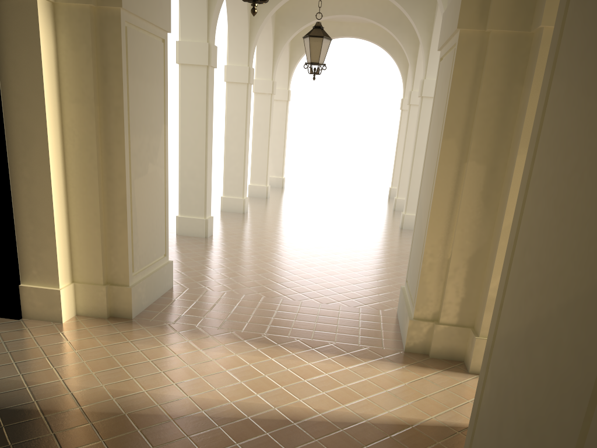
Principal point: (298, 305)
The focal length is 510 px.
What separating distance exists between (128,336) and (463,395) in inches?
152

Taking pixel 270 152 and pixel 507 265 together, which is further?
pixel 270 152

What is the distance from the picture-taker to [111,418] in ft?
14.5

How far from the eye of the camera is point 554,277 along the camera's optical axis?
2.10m

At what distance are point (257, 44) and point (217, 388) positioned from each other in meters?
15.3

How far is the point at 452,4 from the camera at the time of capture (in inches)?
222

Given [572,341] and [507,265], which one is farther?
[507,265]

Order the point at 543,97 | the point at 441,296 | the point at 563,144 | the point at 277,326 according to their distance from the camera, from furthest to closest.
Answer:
the point at 277,326 > the point at 441,296 > the point at 543,97 > the point at 563,144

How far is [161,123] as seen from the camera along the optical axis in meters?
6.98

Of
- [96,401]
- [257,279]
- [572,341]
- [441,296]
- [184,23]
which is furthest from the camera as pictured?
[184,23]

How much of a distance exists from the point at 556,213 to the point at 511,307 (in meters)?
0.60

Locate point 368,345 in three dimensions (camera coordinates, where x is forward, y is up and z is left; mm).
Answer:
(6421, -497, -876)

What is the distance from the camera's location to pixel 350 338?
21.6 ft

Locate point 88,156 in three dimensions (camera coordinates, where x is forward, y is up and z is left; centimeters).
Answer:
(597, 174, 246)

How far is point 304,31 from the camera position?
20.4 m

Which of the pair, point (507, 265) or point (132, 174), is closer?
point (507, 265)

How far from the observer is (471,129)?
5.47 meters

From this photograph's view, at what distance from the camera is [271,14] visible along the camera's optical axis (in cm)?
1373

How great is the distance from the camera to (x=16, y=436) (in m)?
4.09

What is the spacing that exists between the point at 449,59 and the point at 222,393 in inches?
172

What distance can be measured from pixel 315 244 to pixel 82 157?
6.52 m

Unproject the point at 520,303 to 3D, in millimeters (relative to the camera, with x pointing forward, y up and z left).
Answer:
(2477, 12, -1076)

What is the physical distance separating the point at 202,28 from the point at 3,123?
596 centimetres
